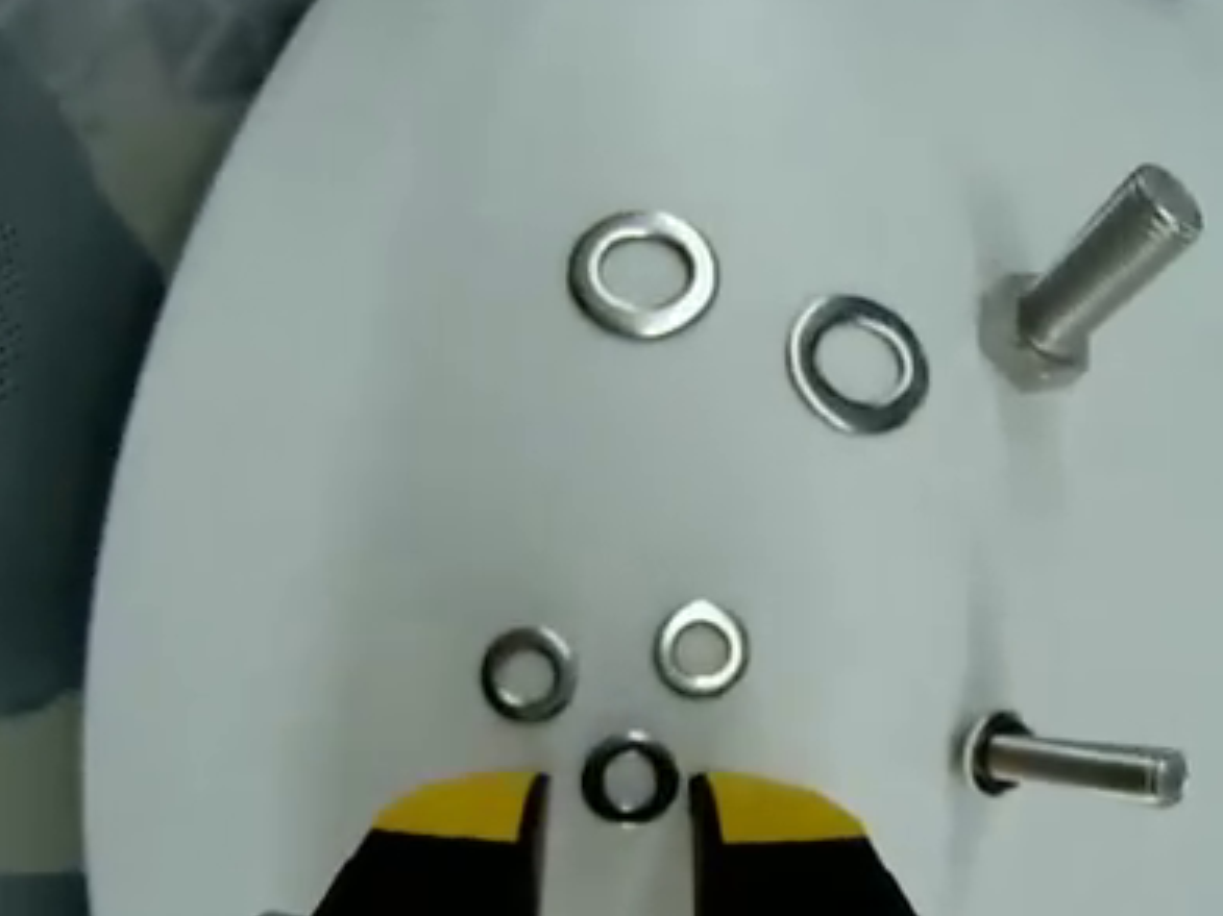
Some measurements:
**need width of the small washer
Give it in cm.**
2.0 cm.

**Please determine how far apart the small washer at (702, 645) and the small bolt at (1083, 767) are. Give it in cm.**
7.9 cm.

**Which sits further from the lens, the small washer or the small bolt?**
The small washer.

